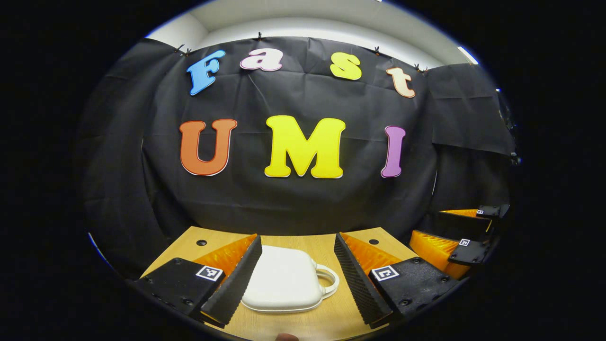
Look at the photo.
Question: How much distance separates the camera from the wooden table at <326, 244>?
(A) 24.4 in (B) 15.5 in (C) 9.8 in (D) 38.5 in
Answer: (A)

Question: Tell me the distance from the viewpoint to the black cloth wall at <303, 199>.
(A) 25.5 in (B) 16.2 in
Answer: (A)

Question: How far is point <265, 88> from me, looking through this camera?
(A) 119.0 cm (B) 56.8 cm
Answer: (B)

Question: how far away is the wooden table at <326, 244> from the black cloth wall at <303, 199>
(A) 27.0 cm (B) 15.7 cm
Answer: (A)

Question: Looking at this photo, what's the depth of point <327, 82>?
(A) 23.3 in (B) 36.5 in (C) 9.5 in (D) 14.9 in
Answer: (A)

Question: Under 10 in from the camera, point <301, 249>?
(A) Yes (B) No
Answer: (B)

